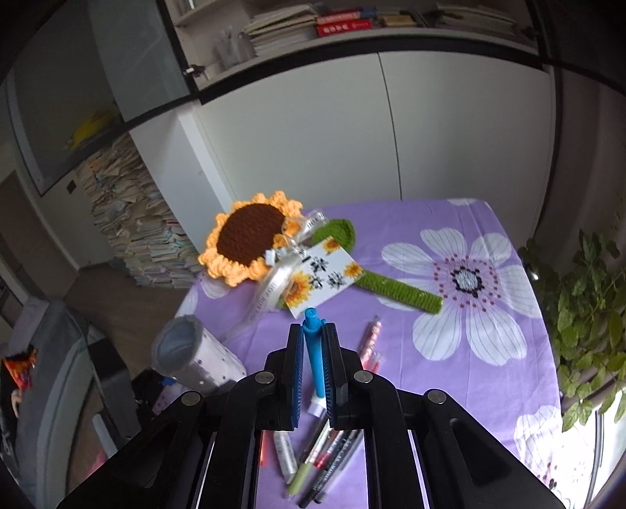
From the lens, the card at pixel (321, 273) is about 33.1 centimetres away.
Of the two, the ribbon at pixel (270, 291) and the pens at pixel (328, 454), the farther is the ribbon.
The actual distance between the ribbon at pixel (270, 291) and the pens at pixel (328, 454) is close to 21.0 centimetres.
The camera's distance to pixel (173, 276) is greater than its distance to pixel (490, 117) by 85.6 centimetres.
